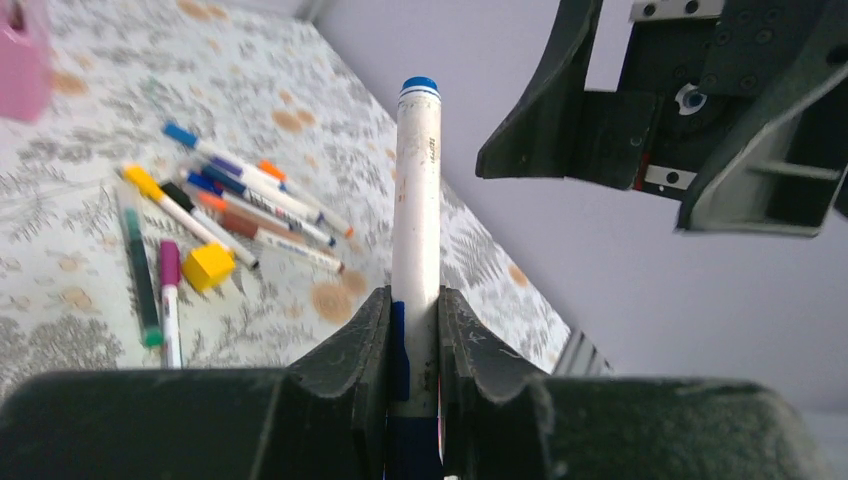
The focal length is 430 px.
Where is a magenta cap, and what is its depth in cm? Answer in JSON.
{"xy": [169, 252], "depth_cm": 32.6}
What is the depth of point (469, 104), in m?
0.71
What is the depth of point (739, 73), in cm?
18.6
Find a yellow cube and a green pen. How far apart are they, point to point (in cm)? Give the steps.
Yellow cube: at (210, 264), depth ≈ 32.5 cm
Green pen: at (125, 192), depth ≈ 34.0 cm
Difference in the image plane ≈ 9.5 cm
Depth difference = 34.0 - 32.5 = 1.5 cm
Distance = √(difference in the image plane² + depth difference²) = √(9.5² + 1.5²) = 9.6 cm
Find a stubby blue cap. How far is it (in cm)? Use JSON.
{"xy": [419, 80], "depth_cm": 15.2}
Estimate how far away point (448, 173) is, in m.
0.76
